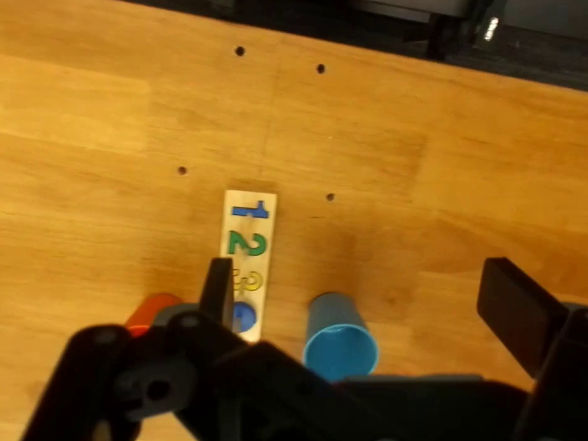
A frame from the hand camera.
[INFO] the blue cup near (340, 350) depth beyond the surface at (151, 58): 8.0 centimeters
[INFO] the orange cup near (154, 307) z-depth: 49.9 centimeters
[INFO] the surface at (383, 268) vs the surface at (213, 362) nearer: The surface at (213, 362)
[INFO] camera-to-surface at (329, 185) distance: 49.0 centimeters
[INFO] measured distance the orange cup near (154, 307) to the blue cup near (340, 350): 21.3 centimeters
